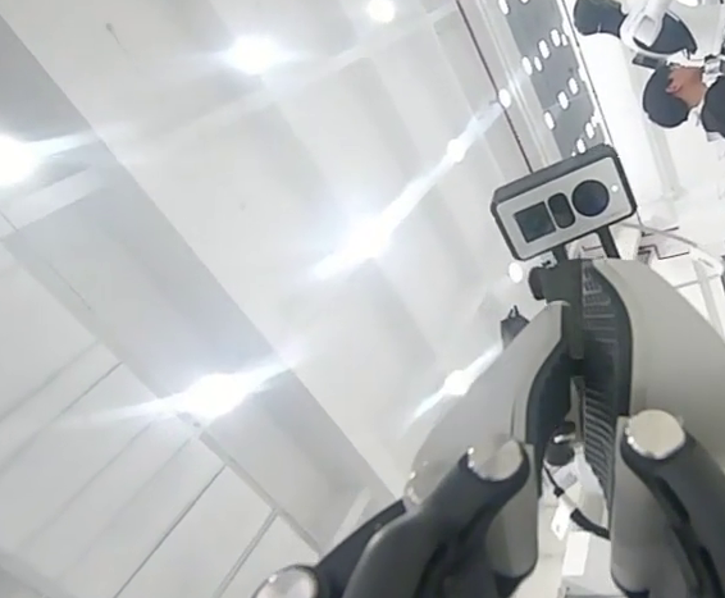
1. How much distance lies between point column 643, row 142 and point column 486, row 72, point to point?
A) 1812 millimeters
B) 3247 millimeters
A
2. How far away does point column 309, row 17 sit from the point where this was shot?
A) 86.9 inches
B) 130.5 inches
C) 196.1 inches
C
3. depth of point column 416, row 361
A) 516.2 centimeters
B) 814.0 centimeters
A
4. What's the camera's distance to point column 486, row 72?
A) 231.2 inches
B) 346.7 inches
A
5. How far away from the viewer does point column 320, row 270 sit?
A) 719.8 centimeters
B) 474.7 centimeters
B
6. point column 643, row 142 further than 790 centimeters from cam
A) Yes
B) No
B
